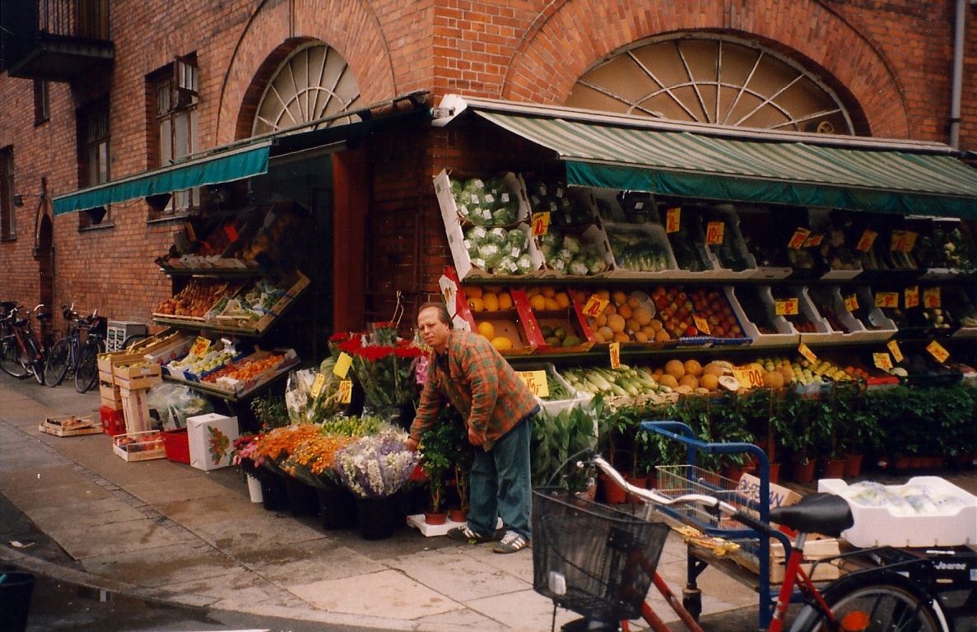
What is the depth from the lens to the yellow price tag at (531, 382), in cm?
717.6
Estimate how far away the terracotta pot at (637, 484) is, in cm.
732.8
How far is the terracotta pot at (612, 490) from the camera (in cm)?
731.2
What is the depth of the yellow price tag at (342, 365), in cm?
727.3
